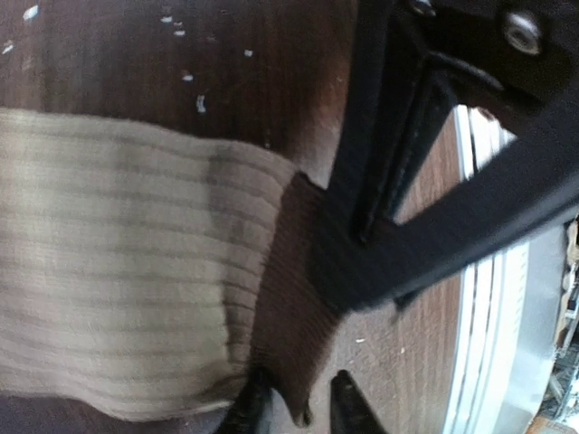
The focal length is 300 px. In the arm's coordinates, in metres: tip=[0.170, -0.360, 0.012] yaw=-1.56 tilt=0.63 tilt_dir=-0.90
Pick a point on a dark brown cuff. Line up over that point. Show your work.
Dark brown cuff: pixel (294, 325)
Going straight down, the gripper lands at: (294, 379)
Offset right in the image ≈ -0.006 m
Offset up in the image ≈ 0.025 m
Image right, in the arm's axes = (cos(yaw), sin(yaw)) = (cos(-1.56), sin(-1.56)) = (0.011, -1.000)
Image up, in the arm's axes = (-sin(yaw), cos(yaw)) = (1.000, 0.011)
Move = offset right × image right + offset up × image up = -0.006 × (0.011, -1.000) + 0.025 × (1.000, 0.011) = (0.025, 0.006) m
Goal = tip + move = (0.170, -0.360) + (0.025, 0.006) = (0.195, -0.354) m
Length of the move = √(0.025² + 0.006²) = 0.026 m
Lined up to begin with (within 0.02 m)? 0.026 ≥ 0.02, so no
